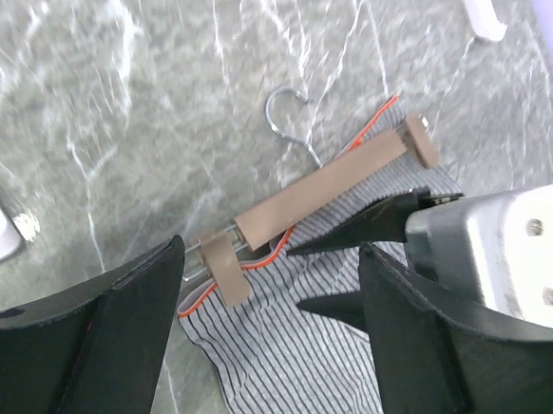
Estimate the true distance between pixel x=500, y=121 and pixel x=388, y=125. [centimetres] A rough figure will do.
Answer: That's roughly 23 centimetres.
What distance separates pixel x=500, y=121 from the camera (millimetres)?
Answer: 500 millimetres or so.
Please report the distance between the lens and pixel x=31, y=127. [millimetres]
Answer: Somewhere near 227 millimetres.
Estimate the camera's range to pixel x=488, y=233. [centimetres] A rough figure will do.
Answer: Maybe 10 centimetres.
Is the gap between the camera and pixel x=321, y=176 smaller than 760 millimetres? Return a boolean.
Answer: True
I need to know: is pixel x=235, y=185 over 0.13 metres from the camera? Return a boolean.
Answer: True
